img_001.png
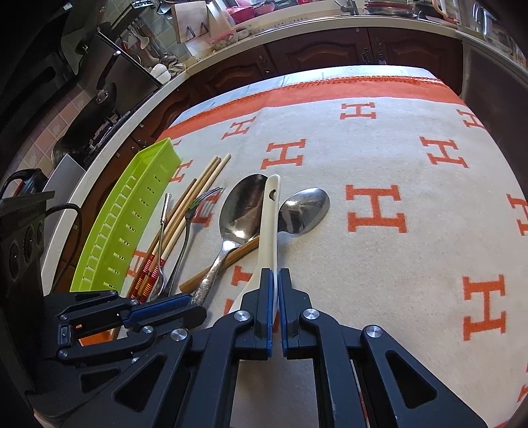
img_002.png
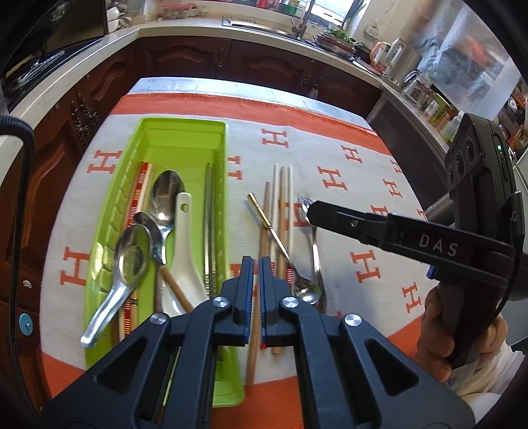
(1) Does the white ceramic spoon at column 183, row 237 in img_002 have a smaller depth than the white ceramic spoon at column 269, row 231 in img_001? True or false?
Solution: false
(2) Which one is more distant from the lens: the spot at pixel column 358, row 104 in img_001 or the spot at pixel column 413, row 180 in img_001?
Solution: the spot at pixel column 358, row 104 in img_001
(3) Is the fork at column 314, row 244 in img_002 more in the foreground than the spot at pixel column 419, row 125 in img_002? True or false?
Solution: true
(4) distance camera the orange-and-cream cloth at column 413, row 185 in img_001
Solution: around 15.2 centimeters
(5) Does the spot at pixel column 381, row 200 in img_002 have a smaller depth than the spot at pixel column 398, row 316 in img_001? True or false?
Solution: false
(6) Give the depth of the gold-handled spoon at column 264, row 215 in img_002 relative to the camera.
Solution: around 24.2 centimeters
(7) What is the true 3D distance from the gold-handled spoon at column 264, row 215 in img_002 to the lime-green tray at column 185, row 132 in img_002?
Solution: around 15.9 centimeters
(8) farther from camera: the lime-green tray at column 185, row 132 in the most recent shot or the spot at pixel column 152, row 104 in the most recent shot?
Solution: the spot at pixel column 152, row 104 in the most recent shot
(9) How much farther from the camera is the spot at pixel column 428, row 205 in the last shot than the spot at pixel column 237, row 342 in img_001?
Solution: 55.1 centimeters
